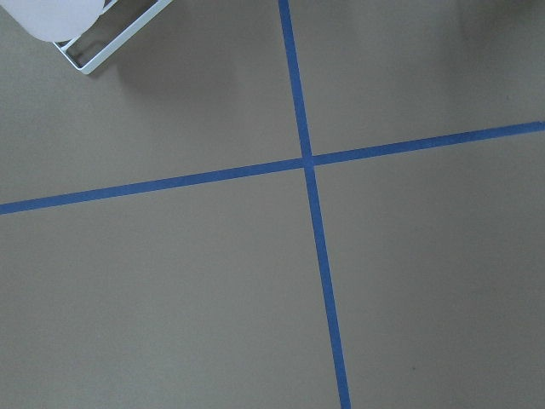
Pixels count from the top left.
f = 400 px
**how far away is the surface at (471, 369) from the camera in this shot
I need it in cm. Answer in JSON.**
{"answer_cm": 39.1}

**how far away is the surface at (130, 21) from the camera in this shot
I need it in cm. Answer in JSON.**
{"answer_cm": 39.0}

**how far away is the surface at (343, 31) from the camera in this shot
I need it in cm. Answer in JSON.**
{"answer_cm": 39.0}

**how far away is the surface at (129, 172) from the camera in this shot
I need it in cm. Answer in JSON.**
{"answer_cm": 39.4}

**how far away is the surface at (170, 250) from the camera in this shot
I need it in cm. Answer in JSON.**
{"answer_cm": 39.4}

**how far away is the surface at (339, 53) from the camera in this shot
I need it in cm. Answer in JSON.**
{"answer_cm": 39.0}

